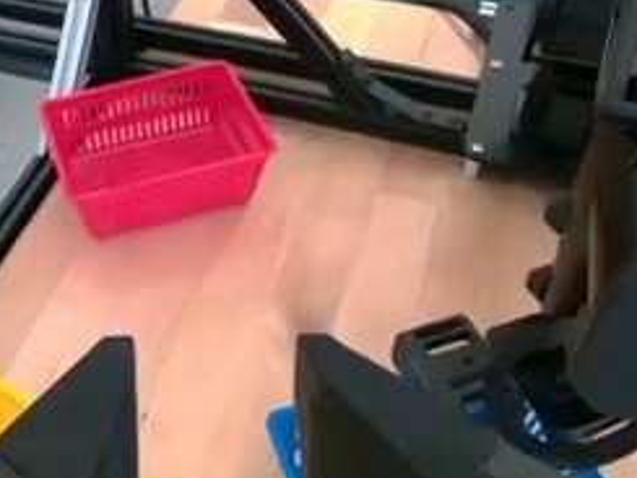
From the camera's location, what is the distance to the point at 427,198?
668 mm

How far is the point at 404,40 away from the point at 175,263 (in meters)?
0.339

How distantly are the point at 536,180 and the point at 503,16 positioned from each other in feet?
0.594

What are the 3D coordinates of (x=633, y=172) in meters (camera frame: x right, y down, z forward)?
(0.094, -0.021, 0.284)

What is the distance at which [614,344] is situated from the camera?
0.886 feet

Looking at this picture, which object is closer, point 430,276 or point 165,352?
point 165,352

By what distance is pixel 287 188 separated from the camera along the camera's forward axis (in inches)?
26.05

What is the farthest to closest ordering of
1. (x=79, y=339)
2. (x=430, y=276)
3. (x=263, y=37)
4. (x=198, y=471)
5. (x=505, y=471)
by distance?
(x=263, y=37) → (x=430, y=276) → (x=79, y=339) → (x=198, y=471) → (x=505, y=471)

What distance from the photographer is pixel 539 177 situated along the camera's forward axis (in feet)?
2.276

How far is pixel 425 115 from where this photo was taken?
0.698m

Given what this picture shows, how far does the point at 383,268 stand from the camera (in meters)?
0.616

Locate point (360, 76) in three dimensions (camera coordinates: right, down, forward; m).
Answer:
(0.029, -0.130, 0.687)

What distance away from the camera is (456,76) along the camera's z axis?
740mm

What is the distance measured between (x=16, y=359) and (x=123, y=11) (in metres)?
0.331

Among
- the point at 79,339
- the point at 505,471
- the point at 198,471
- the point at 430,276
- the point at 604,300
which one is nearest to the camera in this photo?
the point at 505,471

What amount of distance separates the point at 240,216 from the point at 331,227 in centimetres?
6.8

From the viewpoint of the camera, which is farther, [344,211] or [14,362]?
[344,211]

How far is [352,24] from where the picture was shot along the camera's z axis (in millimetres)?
816

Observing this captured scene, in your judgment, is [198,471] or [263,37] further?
[263,37]

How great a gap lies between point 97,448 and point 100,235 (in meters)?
0.557

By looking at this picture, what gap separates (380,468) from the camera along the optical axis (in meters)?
0.083

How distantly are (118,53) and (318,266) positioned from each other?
0.919ft

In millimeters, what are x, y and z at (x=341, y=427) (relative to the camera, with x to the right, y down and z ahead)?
(2, 20, 92)
